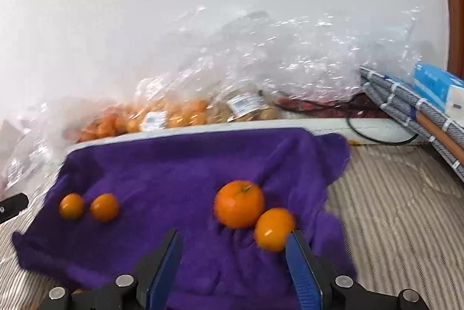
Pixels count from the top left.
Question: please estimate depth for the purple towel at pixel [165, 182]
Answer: Somewhere near 28.4 centimetres.

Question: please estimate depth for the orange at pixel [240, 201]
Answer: Somewhere near 19.3 centimetres.

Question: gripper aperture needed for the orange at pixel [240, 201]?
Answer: Approximately 4.2 centimetres.

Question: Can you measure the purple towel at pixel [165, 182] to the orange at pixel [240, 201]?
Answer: Somewhere around 12.7 centimetres.

